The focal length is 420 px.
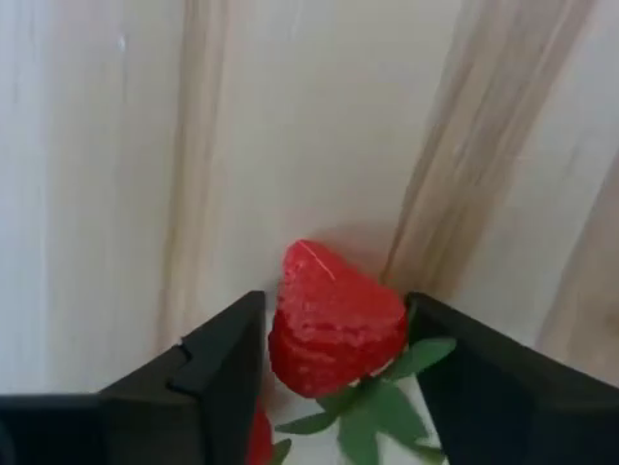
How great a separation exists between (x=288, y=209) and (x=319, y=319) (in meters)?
0.028

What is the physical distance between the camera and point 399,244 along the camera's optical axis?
10.2cm

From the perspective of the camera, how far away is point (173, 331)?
0.354 ft

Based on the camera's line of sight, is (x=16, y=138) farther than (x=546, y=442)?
Yes

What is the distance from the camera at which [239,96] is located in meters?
0.091

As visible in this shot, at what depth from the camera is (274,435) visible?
115 millimetres

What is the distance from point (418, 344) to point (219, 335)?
0.043 m

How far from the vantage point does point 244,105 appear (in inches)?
3.62

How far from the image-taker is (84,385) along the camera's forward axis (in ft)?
0.359

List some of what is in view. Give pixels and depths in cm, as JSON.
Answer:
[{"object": "red toy strawberry", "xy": [334, 324], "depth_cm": 8.3}]

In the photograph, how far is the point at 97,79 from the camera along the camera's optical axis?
0.294 feet

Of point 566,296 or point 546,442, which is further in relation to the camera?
point 566,296

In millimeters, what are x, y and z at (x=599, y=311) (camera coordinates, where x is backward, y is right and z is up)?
(-108, 75, -21)

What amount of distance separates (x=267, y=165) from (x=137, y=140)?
0.030 m

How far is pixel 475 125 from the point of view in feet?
0.311

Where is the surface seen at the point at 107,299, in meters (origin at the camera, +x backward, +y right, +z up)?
(-0.104, -0.051, -0.017)

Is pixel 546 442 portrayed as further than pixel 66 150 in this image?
No

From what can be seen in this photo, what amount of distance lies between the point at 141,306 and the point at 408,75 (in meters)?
0.085
